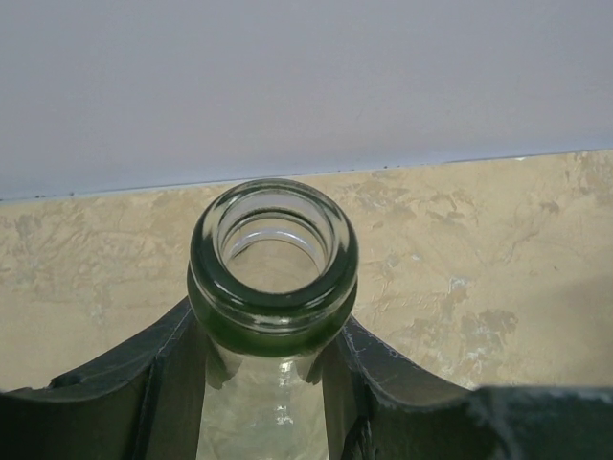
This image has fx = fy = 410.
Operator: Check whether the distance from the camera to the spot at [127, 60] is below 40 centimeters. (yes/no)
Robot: yes
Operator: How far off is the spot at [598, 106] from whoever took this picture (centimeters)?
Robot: 47.2 centimeters
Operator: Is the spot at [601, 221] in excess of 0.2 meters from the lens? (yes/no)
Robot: yes
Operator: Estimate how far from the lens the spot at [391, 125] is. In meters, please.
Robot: 0.427 meters
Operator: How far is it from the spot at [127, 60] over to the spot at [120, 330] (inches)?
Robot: 8.6 inches
